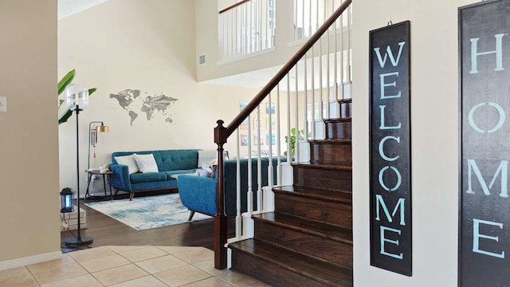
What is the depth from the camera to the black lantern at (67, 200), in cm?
424.2
